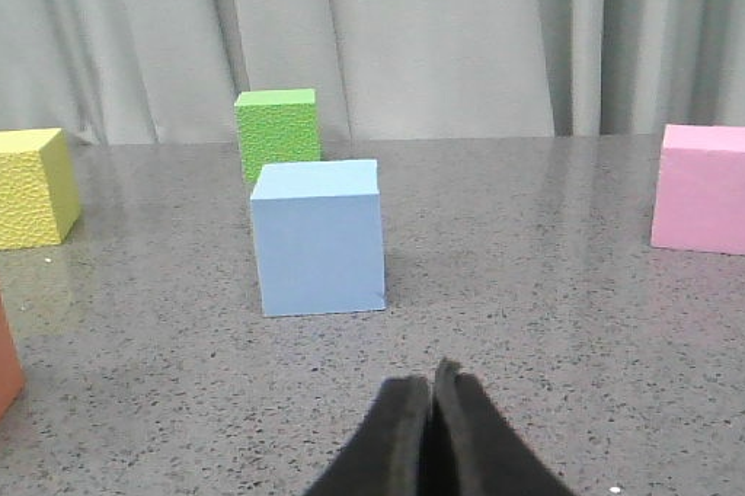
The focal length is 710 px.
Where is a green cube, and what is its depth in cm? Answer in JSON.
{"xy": [277, 130], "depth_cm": 55.0}
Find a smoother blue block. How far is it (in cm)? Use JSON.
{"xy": [320, 237], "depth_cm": 33.5}
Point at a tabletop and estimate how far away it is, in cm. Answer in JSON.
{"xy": [575, 362], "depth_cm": 30.2}
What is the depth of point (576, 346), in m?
0.315
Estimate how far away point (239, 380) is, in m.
0.298
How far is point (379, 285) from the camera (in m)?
0.348
